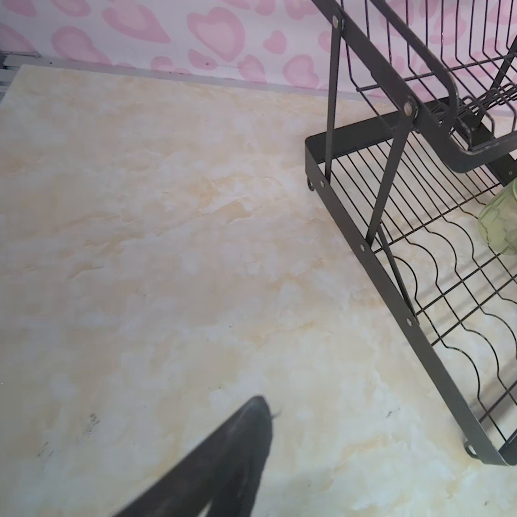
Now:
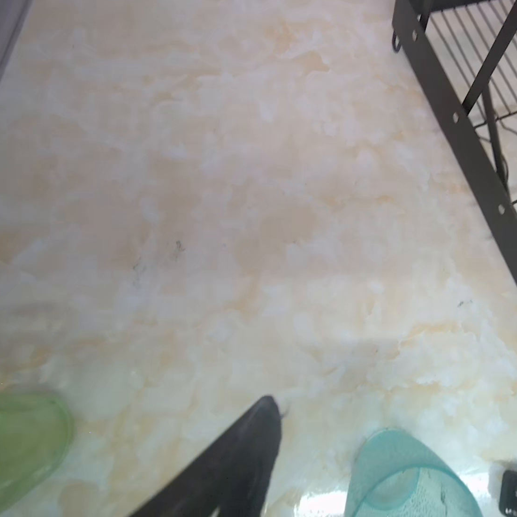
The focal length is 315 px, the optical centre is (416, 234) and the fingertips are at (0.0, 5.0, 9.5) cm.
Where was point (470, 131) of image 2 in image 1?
[374, 257]
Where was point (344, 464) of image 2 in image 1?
out of view
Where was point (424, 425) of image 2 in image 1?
out of view
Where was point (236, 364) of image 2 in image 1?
out of view
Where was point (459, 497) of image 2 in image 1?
out of view
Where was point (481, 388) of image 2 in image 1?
[417, 498]
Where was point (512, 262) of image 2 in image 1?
[426, 366]
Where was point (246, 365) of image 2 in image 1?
out of view
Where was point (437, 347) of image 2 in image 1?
[370, 465]
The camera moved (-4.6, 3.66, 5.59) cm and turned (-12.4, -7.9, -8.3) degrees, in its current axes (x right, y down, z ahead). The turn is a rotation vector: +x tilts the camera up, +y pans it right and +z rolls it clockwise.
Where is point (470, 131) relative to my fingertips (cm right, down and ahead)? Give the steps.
Match in image 1: (374, 257)
Lens distortion: small, but non-square pixels can throw off triangulation
Estimated depth ≈ 29.8 cm
Right of the camera ≈ 5.1 cm
Down from the camera ≈ -9.2 cm
From the fingertips = (right, down, depth) − fingertips = (5.1, -9.2, 29.8) − (0.0, 5.0, 9.5) = (5.1, -14.2, 20.3) cm
If I closed now, would that point be between the fingertips? no
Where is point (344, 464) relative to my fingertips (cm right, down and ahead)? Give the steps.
Match in image 1: out of view, so can't triangulate
Estimated depth ≈ 26.3 cm
Right of the camera ≈ -6.0 cm
Down from the camera ≈ 18.0 cm
From the fingertips = (right, down, depth) − fingertips = (-6.0, 18.0, 26.3) − (0.0, 5.0, 9.5) = (-6.0, 13.0, 16.8) cm
If I closed now, would that point be between the fingertips? no
